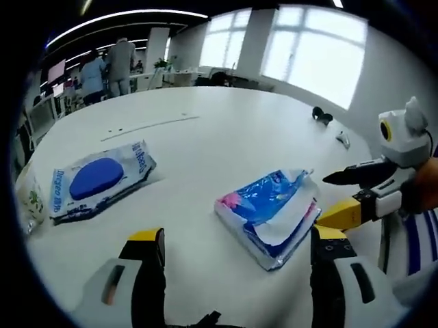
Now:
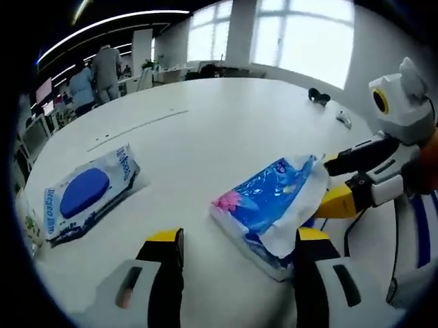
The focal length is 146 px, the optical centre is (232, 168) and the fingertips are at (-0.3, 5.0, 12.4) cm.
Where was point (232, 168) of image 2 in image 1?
[235, 174]
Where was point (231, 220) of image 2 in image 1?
[232, 215]
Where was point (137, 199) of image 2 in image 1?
[150, 191]
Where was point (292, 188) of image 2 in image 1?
[284, 196]
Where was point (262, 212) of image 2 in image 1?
[257, 211]
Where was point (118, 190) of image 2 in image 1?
[132, 181]
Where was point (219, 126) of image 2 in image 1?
[226, 135]
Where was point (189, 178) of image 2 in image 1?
[198, 178]
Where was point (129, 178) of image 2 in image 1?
[145, 172]
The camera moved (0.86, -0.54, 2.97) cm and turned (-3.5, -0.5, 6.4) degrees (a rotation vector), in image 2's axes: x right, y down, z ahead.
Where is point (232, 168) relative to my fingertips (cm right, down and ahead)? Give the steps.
Same point in image 1: (235, 174)
Lens distortion: small
With the camera's turn undone = (235, 174) rotated by (3.5, 0.5, -6.4) degrees = (236, 165)
Parallax in x = 236 - 232 = 4 px, too small to triangulate
Depth by eye ≈ 20.5 cm
Right of the camera = (x - centre x) × depth / focal length = (232 - 232) × 20.5 / 146 = 0.0 cm
Down from the camera = (y - centre y) × depth / focal length = (168 - 168) × 20.5 / 146 = 0.0 cm
From the fingertips = (right, down, depth) - fingertips = (0.0, 0.0, 20.5) - (-0.3, 5.0, 12.4) = (0.3, -5.0, 8.1) cm
Would the fingertips close on that exact spot? no
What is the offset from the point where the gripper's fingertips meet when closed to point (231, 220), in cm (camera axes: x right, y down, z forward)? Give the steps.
Same point in image 1: (232, 215)
Lens distortion: small
With the camera's turn undone = (232, 215) rotated by (3.5, 0.5, -6.4) degrees = (238, 205)
Parallax in y = 205 - 220 = -15 px
Pixels from centre = 205 - 168 = 37 px
Depth = (focal length × move down - pixels from centre × move ahead) / parallax = (146 × (-0.54) - 37 × 2.97) / (-15) = (-78.84 - 109.89) / (-15) = -188.73 / (-15) = 12.6 cm
Right of the camera ≈ -0.1 cm
Down from the camera ≈ 4.7 cm
From the fingertips = (right, down, depth) - fingertips = (-0.1, 4.7, 12.6) - (-0.3, 5.0, 12.4) = (0.2, -0.3, 0.2) cm
Would the fingertips close on that exact spot? yes
